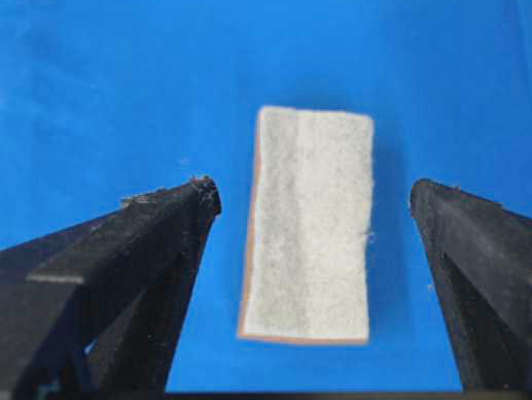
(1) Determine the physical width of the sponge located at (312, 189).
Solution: 5.5 centimetres.
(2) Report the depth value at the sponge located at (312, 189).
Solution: 31.6 centimetres.
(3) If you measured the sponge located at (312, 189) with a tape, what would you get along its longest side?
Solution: 11.0 centimetres.
